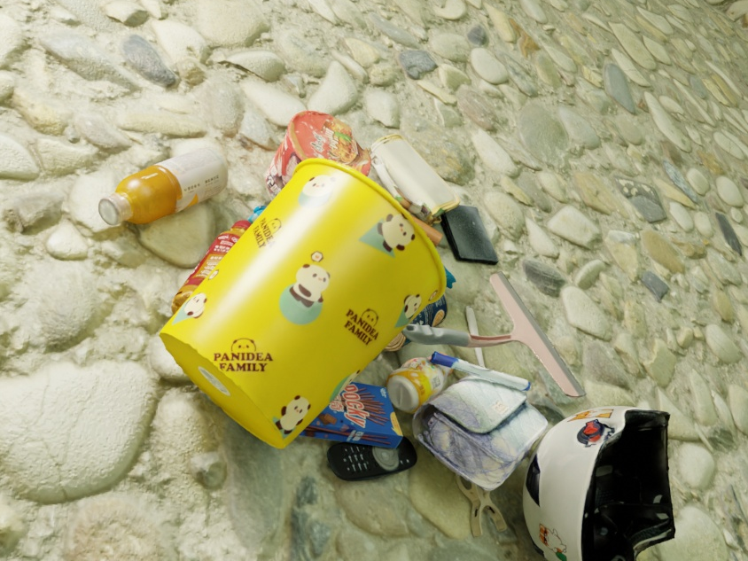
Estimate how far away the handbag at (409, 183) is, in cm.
131.7
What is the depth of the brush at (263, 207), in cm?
120.2
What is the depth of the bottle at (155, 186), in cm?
105.3
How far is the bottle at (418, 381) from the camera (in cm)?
110.5
